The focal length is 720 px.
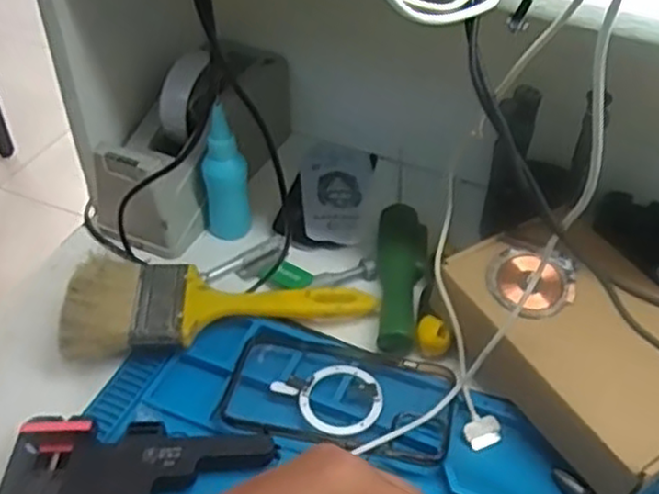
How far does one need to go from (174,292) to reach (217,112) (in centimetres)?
13.8

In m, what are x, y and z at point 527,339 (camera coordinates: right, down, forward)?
(0.127, 0.060, 0.460)

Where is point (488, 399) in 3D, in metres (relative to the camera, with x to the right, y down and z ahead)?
(0.110, 0.106, 0.496)

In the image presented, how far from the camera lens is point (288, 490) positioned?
0.320 m

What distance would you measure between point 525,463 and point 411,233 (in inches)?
8.03

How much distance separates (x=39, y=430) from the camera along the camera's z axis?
464mm

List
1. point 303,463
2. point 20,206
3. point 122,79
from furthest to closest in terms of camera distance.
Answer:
point 20,206
point 122,79
point 303,463

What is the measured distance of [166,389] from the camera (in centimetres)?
50.9

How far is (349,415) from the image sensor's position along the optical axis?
1.584ft

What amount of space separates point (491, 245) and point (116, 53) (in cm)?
32.7

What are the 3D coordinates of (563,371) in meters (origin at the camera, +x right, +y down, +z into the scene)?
(0.148, 0.079, 0.449)

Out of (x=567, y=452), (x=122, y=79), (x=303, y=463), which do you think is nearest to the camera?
(x=303, y=463)

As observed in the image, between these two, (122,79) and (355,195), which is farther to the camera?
(355,195)

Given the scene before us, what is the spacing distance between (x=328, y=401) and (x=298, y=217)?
0.194 meters

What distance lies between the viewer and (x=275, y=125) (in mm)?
713

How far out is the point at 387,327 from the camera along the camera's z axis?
20.80 inches

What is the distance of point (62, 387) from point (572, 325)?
1.170 ft

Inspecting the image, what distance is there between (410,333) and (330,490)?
0.748 ft

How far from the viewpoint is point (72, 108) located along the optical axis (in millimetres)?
559

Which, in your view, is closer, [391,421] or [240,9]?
[391,421]

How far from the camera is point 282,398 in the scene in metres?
0.491

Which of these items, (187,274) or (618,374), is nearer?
(618,374)

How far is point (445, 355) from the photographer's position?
0.529 metres
